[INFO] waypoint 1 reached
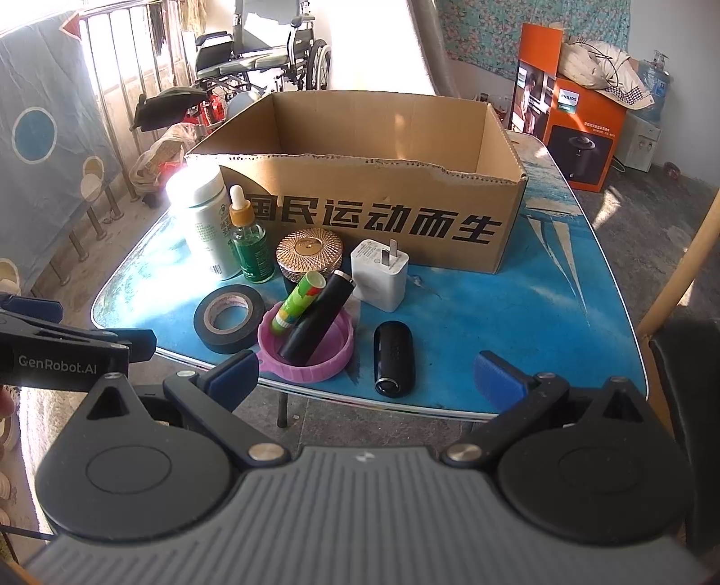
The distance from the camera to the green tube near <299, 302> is 0.240m.
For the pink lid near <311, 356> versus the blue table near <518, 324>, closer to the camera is the pink lid.
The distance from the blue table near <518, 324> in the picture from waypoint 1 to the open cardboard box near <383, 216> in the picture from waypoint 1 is 0.159m.
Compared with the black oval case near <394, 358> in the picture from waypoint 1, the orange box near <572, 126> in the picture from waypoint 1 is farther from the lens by 0.932m.
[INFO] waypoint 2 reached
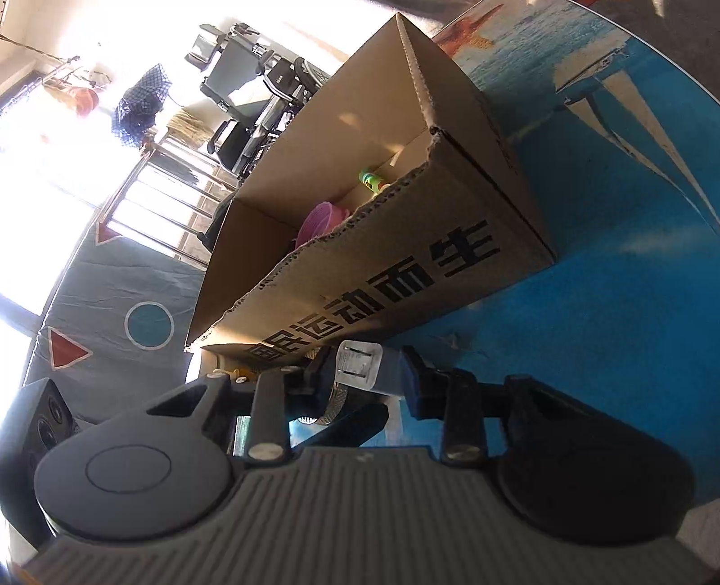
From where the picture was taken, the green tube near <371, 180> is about 0.346m away.
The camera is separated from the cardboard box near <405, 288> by 0.192m.
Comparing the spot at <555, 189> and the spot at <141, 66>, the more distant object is the spot at <141, 66>.
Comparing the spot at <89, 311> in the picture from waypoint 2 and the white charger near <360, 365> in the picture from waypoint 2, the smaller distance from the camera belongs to the white charger near <360, 365> in the picture from waypoint 2.
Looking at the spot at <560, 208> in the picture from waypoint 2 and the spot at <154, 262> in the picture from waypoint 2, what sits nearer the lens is the spot at <560, 208> in the picture from waypoint 2.
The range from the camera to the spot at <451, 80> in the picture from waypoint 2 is 0.189m.
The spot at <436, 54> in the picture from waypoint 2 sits 0.211m from the camera.
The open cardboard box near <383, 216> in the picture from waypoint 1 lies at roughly 0.299m from the camera.
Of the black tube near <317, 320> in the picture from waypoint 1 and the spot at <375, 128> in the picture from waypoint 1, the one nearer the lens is the black tube near <317, 320> in the picture from waypoint 1.
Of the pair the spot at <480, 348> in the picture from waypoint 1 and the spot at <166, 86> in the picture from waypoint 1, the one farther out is the spot at <166, 86> in the picture from waypoint 1.
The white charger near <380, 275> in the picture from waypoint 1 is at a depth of 0.270m.
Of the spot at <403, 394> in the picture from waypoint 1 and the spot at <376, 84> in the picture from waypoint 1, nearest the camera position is the spot at <403, 394> in the picture from waypoint 1.
